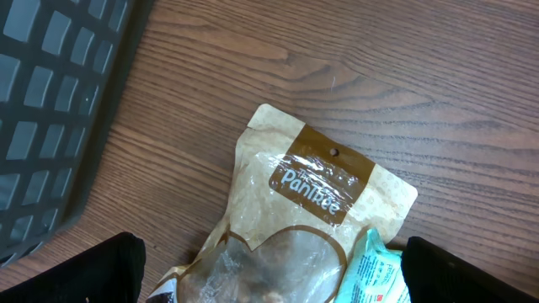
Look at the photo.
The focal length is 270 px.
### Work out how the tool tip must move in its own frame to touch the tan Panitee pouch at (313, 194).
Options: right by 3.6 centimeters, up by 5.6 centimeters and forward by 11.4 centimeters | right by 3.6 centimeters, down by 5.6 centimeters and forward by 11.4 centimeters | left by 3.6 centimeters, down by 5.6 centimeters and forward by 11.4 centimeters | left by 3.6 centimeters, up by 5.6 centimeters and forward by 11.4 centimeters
right by 3.6 centimeters, down by 5.6 centimeters and forward by 11.4 centimeters

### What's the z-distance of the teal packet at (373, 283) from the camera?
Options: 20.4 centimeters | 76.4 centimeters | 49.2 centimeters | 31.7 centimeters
20.4 centimeters

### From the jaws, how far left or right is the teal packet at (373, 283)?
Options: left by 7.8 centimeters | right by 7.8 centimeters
right by 7.8 centimeters

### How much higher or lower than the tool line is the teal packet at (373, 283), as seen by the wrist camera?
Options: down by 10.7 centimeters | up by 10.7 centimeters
down by 10.7 centimeters

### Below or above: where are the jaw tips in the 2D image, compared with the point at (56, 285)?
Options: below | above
above

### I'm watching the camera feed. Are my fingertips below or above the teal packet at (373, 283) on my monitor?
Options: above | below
above

